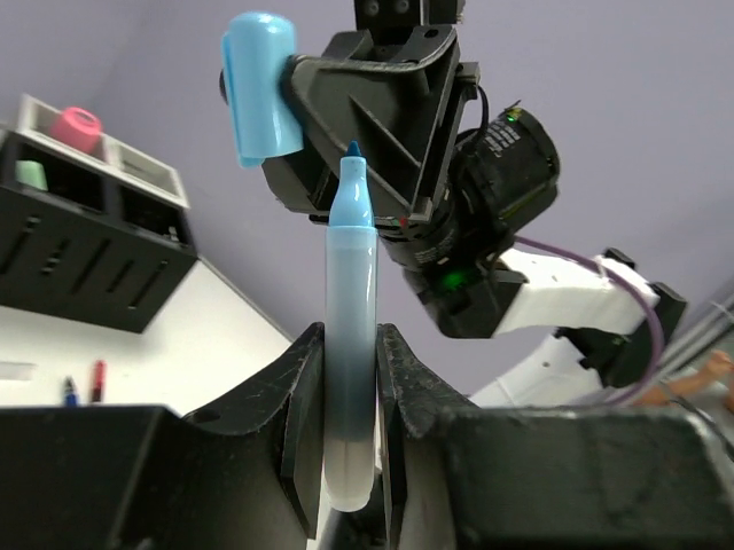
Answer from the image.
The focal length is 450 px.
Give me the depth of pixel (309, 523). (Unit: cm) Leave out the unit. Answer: 8.6
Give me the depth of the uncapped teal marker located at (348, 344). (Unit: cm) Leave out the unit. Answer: 11.9
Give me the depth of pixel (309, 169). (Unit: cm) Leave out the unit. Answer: 18.7
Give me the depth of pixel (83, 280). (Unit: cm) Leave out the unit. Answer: 45.2
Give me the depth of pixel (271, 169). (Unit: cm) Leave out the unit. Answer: 19.0
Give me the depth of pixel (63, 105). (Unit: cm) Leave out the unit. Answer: 75.8
